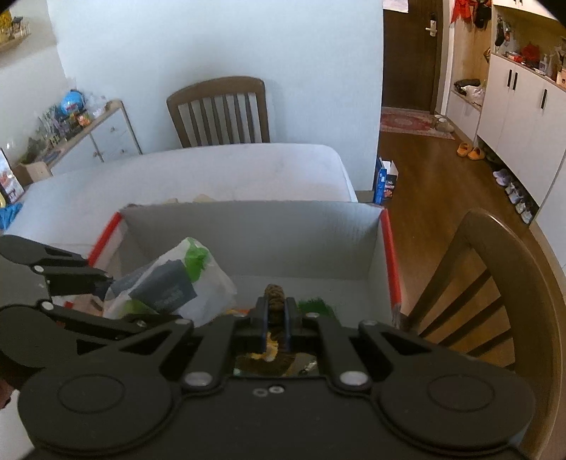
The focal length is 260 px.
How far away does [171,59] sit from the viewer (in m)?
0.939

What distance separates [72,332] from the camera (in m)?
0.094

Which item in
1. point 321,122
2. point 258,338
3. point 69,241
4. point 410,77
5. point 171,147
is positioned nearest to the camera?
point 258,338

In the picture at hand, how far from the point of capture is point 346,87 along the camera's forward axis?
3.345ft

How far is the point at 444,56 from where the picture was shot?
177.7cm

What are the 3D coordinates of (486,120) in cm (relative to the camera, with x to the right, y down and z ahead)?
(176.4, -103.5, 152.0)

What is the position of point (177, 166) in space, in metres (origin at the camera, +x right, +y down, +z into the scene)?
(-0.216, -0.163, 0.520)

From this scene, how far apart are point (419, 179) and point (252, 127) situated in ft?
4.065

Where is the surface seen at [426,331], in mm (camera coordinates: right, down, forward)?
(335, 201, 504)

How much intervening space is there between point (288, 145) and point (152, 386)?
0.531 metres

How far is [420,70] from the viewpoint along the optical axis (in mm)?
2041

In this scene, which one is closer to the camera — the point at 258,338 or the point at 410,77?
the point at 258,338

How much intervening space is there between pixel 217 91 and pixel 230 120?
0.169 m

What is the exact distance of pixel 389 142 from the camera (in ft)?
6.613

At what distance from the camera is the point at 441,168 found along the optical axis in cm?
172.2

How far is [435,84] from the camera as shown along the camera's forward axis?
2103mm

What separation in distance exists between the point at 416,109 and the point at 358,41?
206.9cm

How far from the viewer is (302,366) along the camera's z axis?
0.211 m

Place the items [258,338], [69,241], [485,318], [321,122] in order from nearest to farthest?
1. [258,338]
2. [485,318]
3. [69,241]
4. [321,122]

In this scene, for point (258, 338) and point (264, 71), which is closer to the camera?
point (258, 338)

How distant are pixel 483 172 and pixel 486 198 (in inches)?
15.00

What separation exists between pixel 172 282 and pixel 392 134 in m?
2.457
